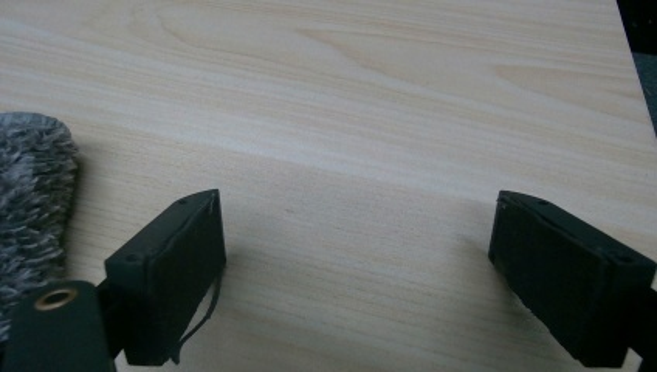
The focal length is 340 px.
Operator: Could you figure out which of the spot at 319,326 and the spot at 299,166 is farther away?
Robot: the spot at 299,166
Operator: What's the distance from my viewpoint to the spot at 535,301? No need to be exact. Spell it out.
Robot: seven centimetres
Operator: Judging from the image, how far is the spot at 90,248 from the spot at 299,242? No need to be exact. Spell it out.
Robot: seven centimetres
Operator: How far away does the spot at 299,242 sit from the point where this was shot? No need to be exact. Spell it out.
Robot: ten centimetres
Operator: What's the distance from my viewpoint to the spot at 24,151? No need to be exact. Spell it out.
Robot: ten centimetres
Operator: Estimate how far from the lens the spot at 103,217 is. No need to be exact. Spell it out.
Robot: eleven centimetres
Operator: i need the depth for the spot at 90,248
No need to be exact. Spell it out.
Robot: ten centimetres
